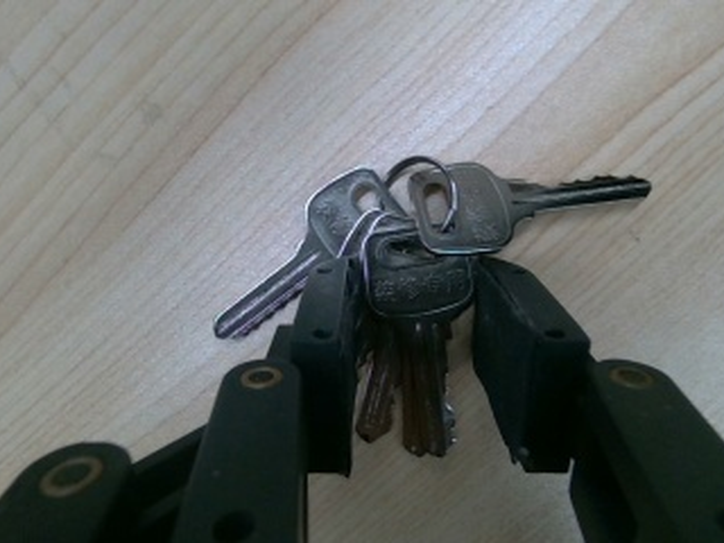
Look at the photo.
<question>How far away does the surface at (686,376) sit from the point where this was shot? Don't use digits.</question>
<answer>eleven centimetres</answer>
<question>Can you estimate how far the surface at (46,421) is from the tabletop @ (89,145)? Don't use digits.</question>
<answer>seven centimetres</answer>
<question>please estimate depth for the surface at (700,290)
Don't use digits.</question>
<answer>eleven centimetres</answer>
